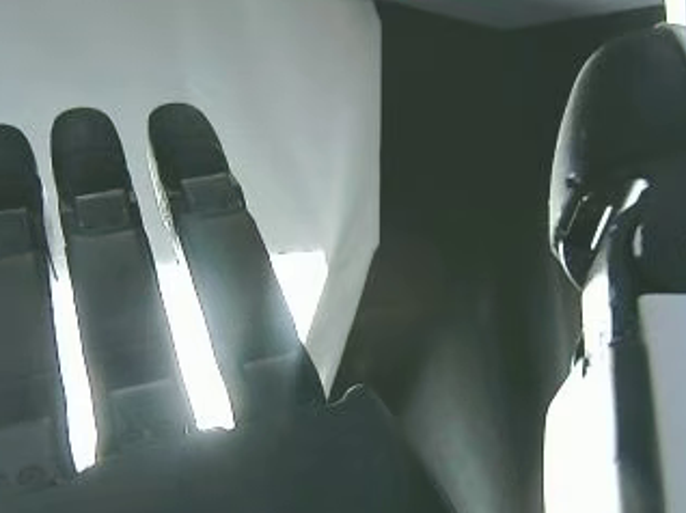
Input: Depth reading at the point at (313, 274)? (in centimetres) Return JSON.
Output: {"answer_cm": 62.7}
Input: Based on this photo, what's the distance between the point at (600, 14) and the point at (313, 274)? (in centimetres) Return JSON.
Output: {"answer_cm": 41.0}
Input: Next, the distance between the point at (354, 11) and the point at (359, 339). (in centimetres) Return JSON.
Output: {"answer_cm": 31.2}
Input: Estimate the real-world distance between the point at (322, 184) and the point at (400, 337). (in centimetres) Return JSON.
Output: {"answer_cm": 24.1}
Input: How far off is the point at (400, 337) from whoever took this picture? (in centimetres) Return JSON.
Output: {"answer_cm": 77.5}
Input: Compute the depth of the point at (354, 11) in camera coordinates. (in centimetres) Return JSON.
Output: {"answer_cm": 60.0}
